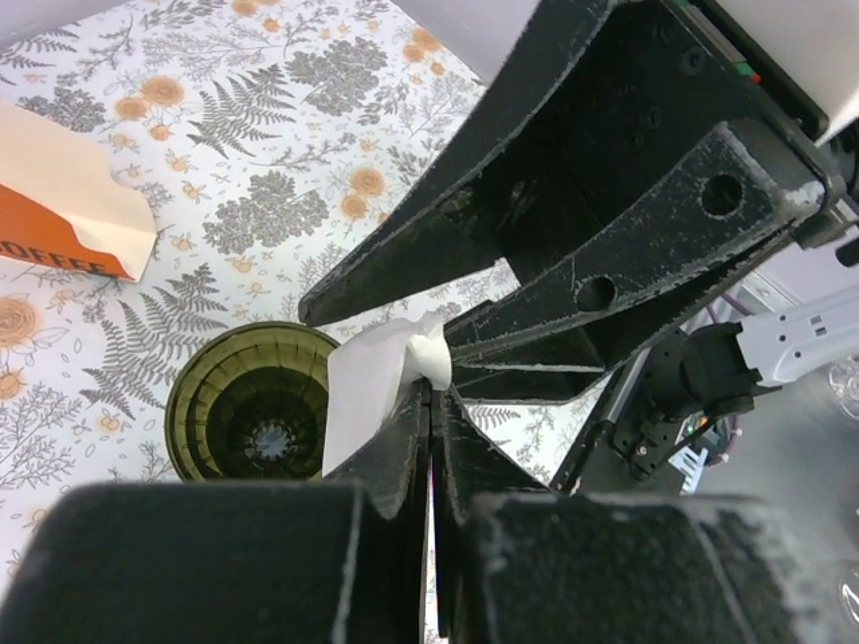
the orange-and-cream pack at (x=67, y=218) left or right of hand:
left
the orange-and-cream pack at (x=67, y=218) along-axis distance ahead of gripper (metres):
0.26
